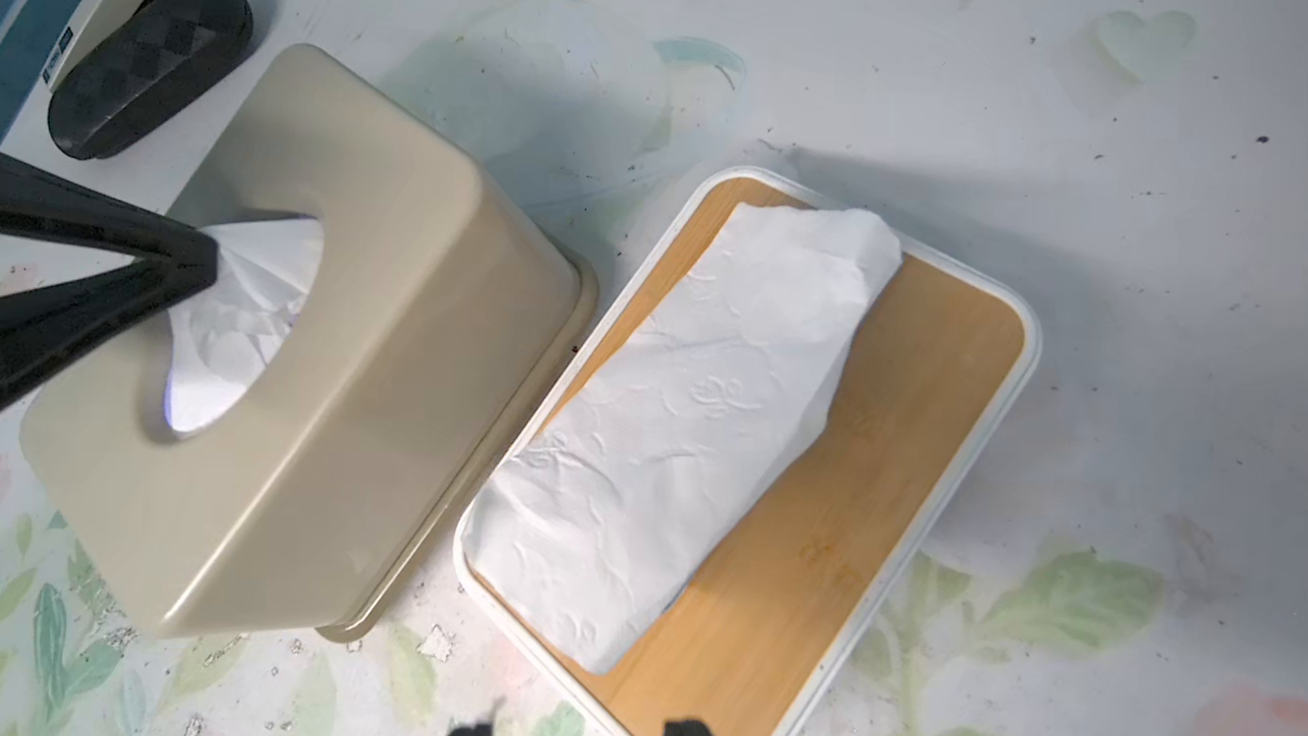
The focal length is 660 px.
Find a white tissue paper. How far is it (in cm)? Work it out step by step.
Location: (597, 519)
Opposite edges: (514, 610), (878, 217)
Apparent size = √((878 - 514)² + (610 - 217)²) = 536 px
True size ≈ 13.8 cm
Distance = focal length · true size / apparent size = 660 · 13.8 / 536 = 17.0 cm
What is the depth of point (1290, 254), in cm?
24.1
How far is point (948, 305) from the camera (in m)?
0.214
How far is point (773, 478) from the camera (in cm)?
16.6
